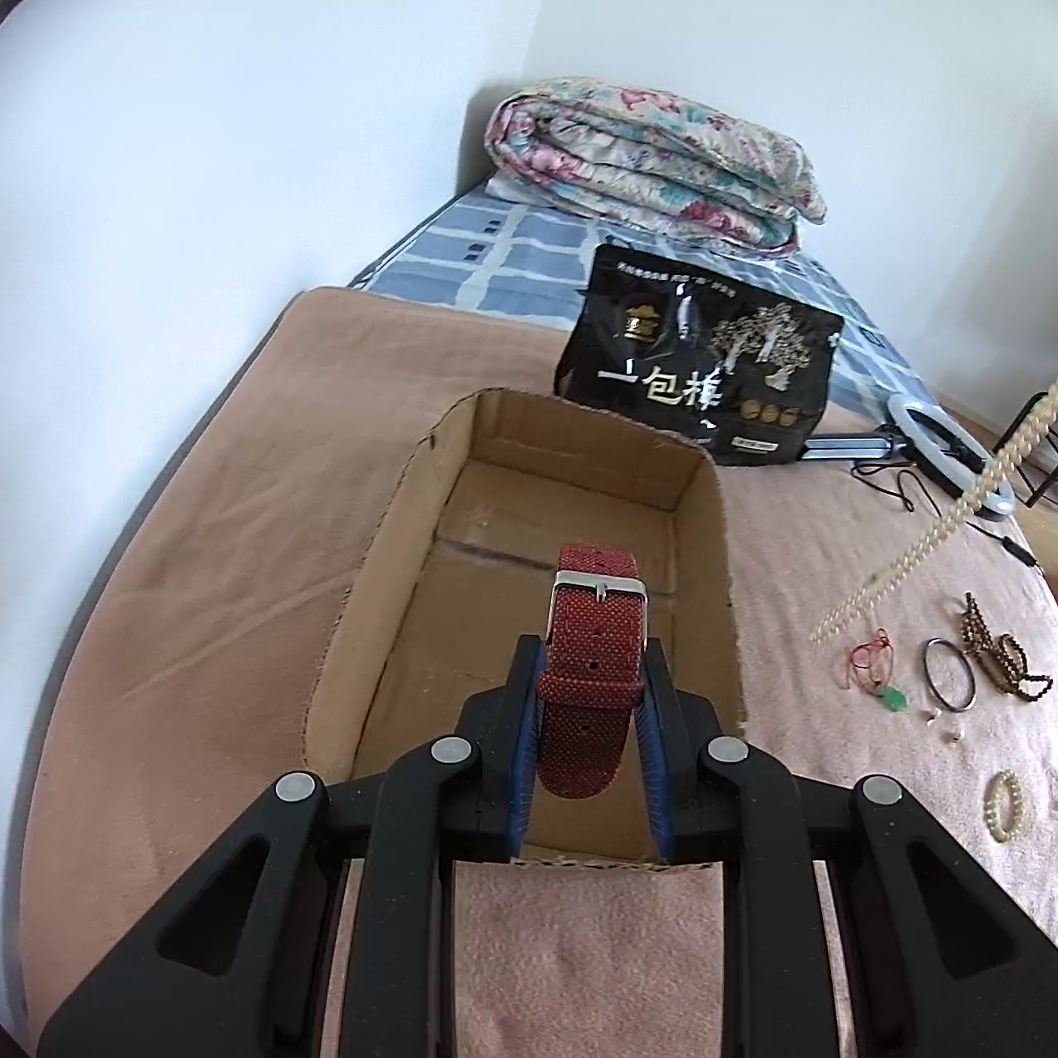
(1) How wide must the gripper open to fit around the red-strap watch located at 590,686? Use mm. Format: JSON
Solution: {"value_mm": 19}
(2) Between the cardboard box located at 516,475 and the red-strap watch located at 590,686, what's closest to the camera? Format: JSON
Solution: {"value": "red-strap watch"}
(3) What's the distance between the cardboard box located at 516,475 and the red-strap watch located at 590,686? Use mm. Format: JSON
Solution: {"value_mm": 268}
